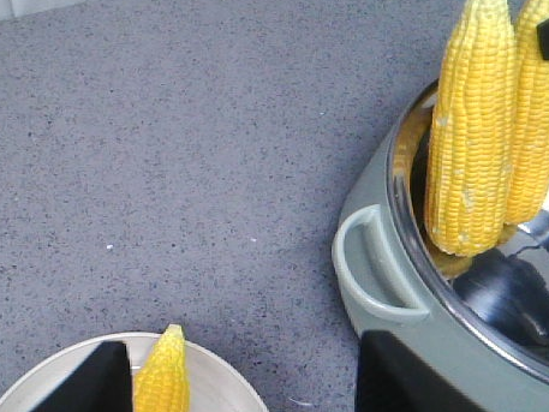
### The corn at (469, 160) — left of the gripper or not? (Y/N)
N

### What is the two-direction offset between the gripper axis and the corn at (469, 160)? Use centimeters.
14.3 cm right, 2.5 cm down

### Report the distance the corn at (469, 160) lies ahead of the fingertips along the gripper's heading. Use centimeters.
~25.1 cm

